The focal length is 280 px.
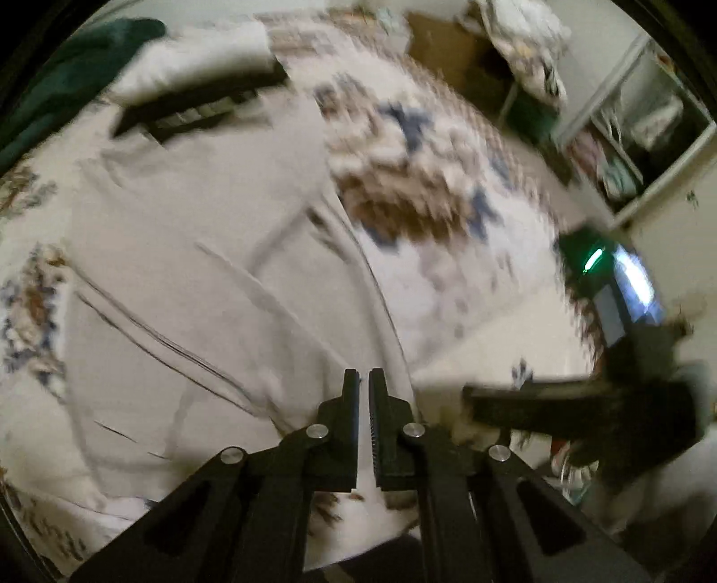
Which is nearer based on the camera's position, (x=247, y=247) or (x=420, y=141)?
(x=247, y=247)

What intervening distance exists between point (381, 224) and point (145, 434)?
263 millimetres

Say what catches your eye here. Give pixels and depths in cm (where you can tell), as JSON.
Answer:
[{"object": "cream garment", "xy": [188, 278], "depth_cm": 18.0}, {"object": "floral bedspread", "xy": [430, 211], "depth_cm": 25.9}, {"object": "cardboard box", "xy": [444, 50]}, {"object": "white pillow", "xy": [197, 58]}]

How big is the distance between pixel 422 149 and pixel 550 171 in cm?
187.0

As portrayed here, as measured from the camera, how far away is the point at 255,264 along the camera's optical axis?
0.194m

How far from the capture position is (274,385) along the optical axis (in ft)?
0.567

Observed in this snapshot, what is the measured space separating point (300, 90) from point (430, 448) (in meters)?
0.473

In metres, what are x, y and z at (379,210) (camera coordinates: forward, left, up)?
(0.245, -0.019, 0.088)

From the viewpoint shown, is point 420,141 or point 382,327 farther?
point 420,141

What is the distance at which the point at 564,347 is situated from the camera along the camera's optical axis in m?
0.250

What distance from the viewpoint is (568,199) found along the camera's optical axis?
1375 mm

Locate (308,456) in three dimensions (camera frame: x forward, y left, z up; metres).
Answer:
(0.066, 0.014, -0.041)

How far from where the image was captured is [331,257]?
0.703 feet

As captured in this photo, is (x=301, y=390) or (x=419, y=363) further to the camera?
(x=419, y=363)

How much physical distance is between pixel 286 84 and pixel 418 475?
0.500 meters

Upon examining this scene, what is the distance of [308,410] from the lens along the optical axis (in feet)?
0.567

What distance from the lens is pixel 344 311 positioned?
0.667ft

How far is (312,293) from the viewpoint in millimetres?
200
